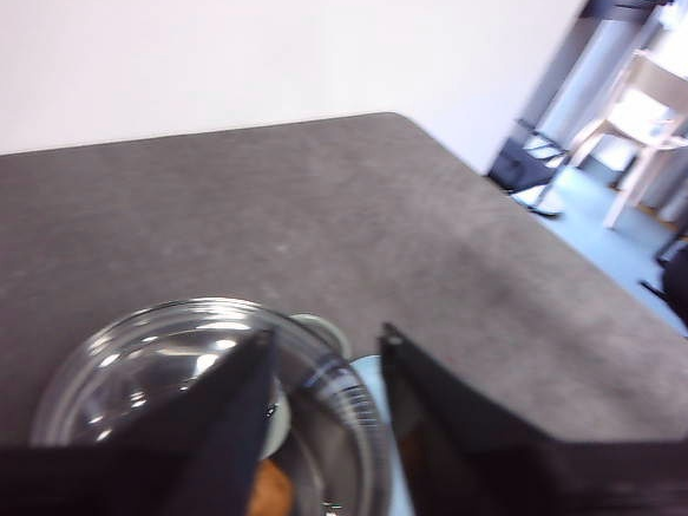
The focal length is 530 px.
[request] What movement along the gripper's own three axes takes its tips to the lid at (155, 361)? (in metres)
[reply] left 0.128 meters, down 0.156 meters and forward 0.224 meters
